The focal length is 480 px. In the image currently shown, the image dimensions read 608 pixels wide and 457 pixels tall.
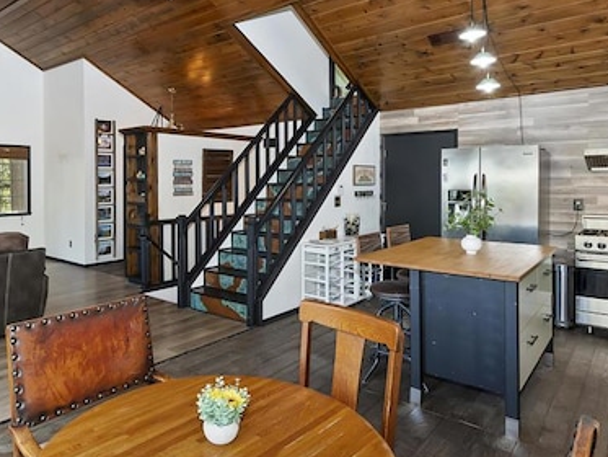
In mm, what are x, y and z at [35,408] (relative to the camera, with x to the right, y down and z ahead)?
(-914, 605, 1598)

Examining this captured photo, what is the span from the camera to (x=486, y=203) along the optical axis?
449 cm

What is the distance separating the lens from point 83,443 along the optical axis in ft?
4.41

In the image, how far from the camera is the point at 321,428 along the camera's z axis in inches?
59.1

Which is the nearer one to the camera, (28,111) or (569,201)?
(569,201)

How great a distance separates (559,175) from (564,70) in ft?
3.77

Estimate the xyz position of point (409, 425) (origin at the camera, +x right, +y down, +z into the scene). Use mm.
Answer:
(627, 1187, 3159)

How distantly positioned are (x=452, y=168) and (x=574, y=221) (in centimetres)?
137

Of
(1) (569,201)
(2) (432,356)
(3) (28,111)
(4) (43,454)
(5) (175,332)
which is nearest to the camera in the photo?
(4) (43,454)

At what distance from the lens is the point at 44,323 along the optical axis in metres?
1.64

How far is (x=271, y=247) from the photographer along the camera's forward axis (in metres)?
5.55

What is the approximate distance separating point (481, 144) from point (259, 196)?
2.89 metres

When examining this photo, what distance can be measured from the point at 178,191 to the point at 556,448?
6.27 metres

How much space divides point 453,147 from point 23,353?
18.3ft

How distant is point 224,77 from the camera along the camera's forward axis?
22.9ft

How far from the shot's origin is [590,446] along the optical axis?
101cm

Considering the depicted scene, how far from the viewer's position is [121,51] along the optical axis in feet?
22.4

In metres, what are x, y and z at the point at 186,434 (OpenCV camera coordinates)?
(-0.35, 0.59, 1.42)

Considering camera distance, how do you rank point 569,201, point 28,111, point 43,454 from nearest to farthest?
1. point 43,454
2. point 569,201
3. point 28,111

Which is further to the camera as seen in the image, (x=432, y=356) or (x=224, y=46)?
(x=224, y=46)

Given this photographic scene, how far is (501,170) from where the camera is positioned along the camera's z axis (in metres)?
5.36

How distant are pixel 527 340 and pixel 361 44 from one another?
3382mm

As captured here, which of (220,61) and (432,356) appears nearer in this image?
(432,356)
